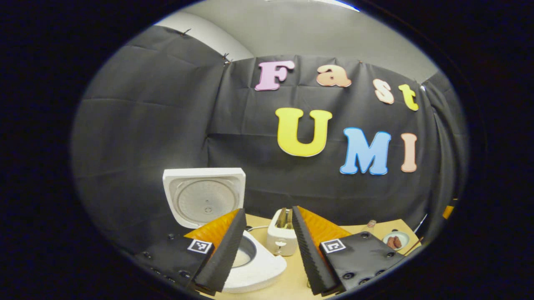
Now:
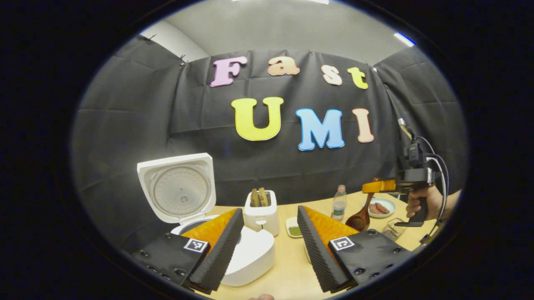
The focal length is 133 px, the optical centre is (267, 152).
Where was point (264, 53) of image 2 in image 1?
[312, 59]
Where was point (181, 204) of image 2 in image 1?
[204, 214]
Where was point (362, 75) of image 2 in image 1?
[412, 94]
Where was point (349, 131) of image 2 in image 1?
[394, 158]
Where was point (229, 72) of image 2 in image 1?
[275, 77]
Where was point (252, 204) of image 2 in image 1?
[277, 224]
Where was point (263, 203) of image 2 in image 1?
[288, 226]
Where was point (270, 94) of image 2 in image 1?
[318, 106]
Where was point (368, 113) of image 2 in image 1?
[416, 139]
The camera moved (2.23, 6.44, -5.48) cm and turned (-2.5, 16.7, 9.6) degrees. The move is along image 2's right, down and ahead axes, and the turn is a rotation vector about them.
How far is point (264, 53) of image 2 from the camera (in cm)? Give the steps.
In image 1: (312, 59)
Lens distortion: too large to triangulate
Estimated depth ≈ 85.4 cm
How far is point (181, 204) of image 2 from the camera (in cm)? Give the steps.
In image 1: (204, 214)
Lens distortion: too large to triangulate
Estimated depth ≈ 36.2 cm
